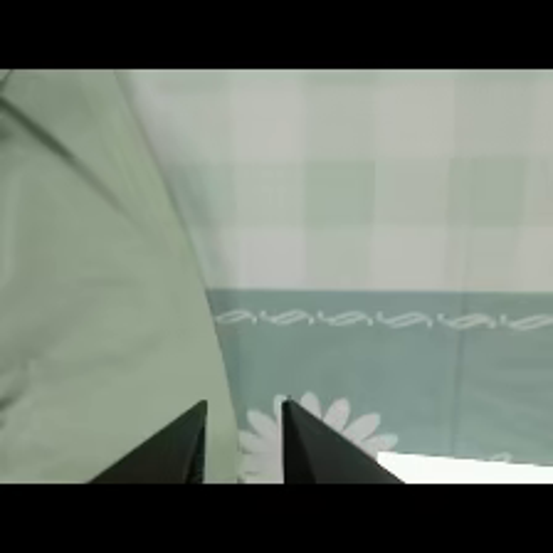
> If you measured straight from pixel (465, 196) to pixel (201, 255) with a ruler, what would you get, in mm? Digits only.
156
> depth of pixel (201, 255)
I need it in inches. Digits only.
13.7
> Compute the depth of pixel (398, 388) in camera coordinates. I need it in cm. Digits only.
35.8
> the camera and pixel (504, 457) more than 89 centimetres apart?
no
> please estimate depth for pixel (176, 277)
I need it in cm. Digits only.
35.4
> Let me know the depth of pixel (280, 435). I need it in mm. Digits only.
381
